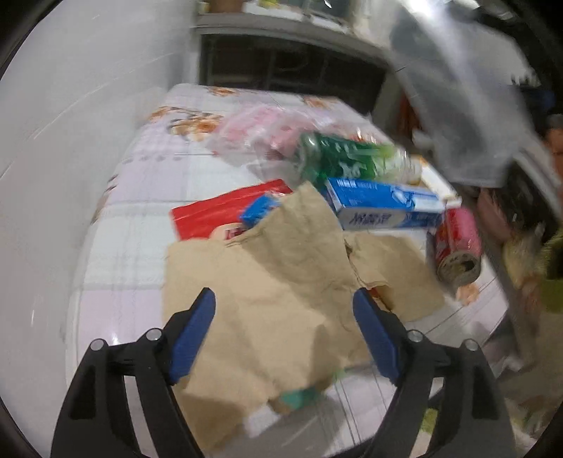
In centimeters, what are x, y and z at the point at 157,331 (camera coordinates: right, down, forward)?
(-4.8, 3.6, 6.9)

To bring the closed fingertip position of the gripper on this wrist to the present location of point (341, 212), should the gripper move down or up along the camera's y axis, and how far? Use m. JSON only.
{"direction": "up", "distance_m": 0.060}

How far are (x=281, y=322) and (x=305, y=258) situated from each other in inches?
2.08

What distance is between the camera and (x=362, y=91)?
1162mm

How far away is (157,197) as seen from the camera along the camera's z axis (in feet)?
0.661

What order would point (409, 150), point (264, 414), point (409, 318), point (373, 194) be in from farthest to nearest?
point (409, 150), point (373, 194), point (409, 318), point (264, 414)

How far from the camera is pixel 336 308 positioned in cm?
15.4

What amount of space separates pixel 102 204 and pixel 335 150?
0.865 feet

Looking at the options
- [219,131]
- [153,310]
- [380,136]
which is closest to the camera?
[153,310]

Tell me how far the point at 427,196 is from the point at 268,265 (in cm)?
25.1

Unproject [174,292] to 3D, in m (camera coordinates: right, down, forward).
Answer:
(-0.079, 0.039, 0.142)

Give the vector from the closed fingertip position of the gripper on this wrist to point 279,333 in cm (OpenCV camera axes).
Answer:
(-0.1, 2.7, 0.3)

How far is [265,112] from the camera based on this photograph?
25.4 cm

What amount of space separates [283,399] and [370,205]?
19.1cm

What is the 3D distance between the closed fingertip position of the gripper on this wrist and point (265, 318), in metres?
0.023

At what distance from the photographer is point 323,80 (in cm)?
110.9

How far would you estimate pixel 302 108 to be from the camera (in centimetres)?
48.0

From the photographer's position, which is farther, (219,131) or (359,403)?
(219,131)

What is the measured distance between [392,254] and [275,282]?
0.440 feet

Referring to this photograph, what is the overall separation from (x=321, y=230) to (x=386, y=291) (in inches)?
2.97

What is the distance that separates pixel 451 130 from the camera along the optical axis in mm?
683

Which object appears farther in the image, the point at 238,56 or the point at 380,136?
the point at 238,56

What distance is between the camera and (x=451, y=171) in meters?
0.722

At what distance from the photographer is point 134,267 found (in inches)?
5.90

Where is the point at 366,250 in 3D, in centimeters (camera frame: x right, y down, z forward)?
(8.5, 1.2, 20.7)

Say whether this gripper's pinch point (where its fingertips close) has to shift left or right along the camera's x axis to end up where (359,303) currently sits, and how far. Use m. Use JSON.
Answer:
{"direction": "right", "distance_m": 0.040}

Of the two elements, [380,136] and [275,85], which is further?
[275,85]
